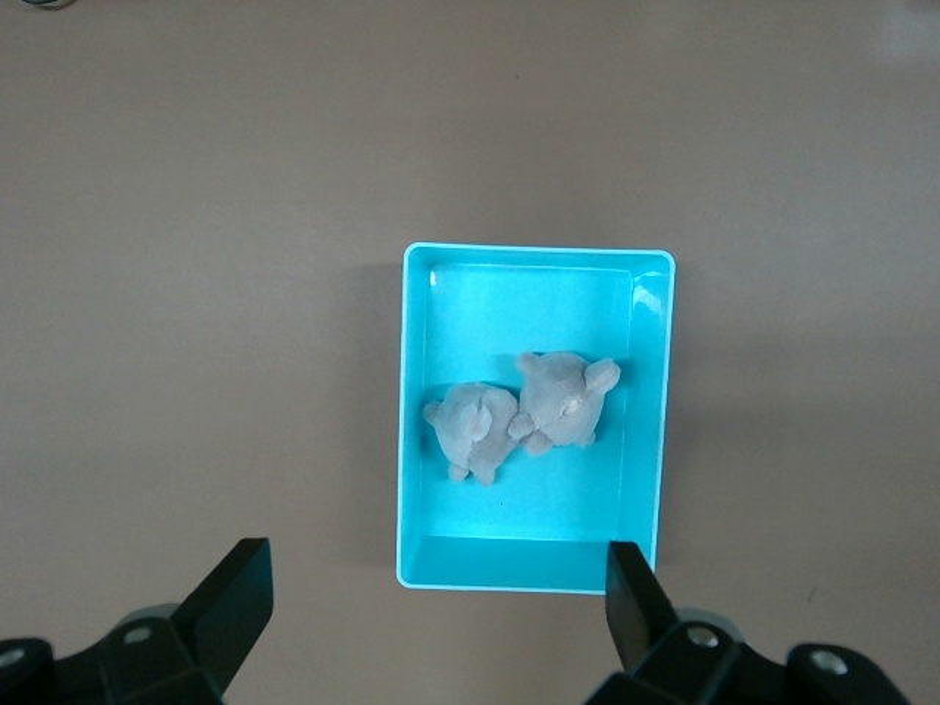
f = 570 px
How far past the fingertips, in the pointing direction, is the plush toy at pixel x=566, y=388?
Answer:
38.2 cm
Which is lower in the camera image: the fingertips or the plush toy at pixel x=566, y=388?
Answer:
the fingertips
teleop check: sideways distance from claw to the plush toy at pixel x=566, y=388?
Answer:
9.7 cm to the right
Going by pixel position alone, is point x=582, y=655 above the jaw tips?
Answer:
no
